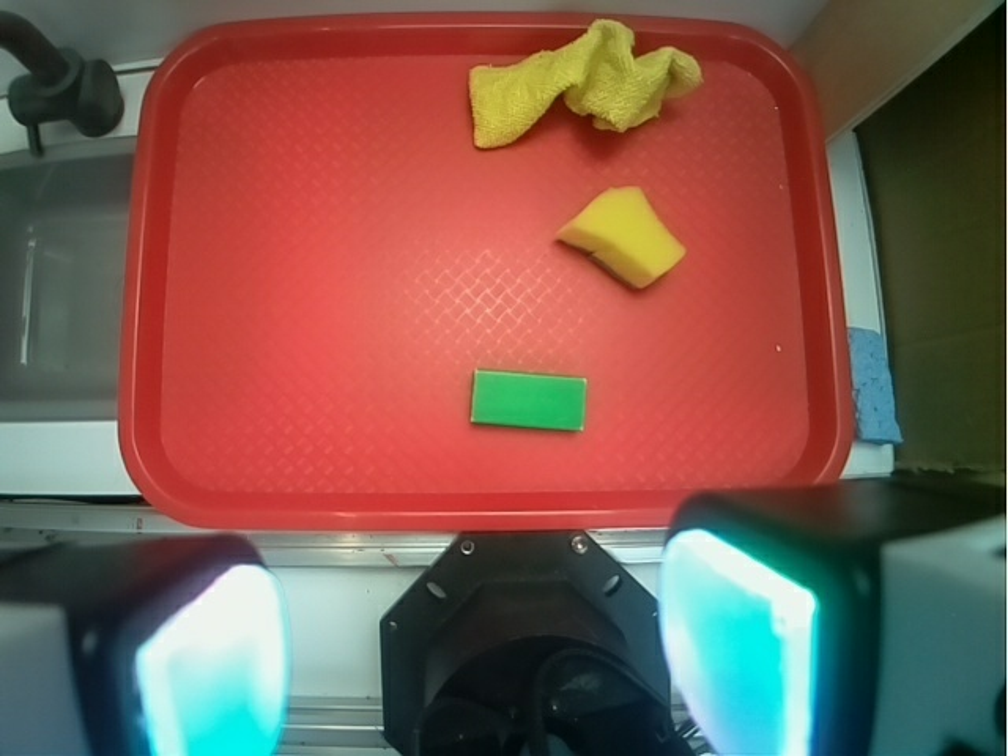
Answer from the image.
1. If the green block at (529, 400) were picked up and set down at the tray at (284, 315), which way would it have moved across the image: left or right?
Left.
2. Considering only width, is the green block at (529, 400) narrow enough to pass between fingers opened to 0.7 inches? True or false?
False.
